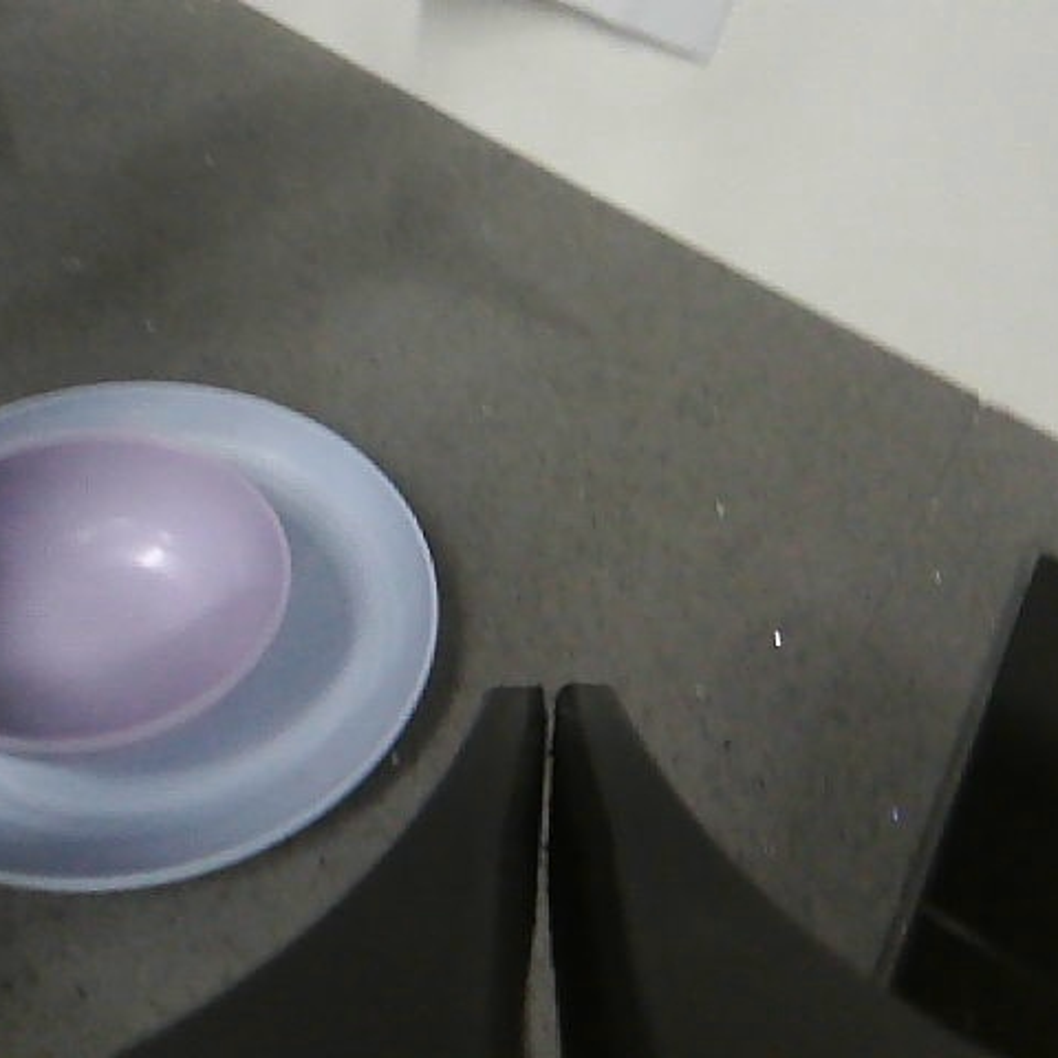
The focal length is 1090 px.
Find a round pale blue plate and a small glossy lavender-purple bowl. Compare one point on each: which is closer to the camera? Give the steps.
Round pale blue plate: at (175, 805), depth ≈ 37.6 cm
Small glossy lavender-purple bowl: at (87, 585), depth ≈ 42.3 cm
Comparison: 37.6 < 42.3
Closer: round pale blue plate
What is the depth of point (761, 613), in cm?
49.7
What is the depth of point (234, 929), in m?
0.362
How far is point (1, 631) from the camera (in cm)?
40.5
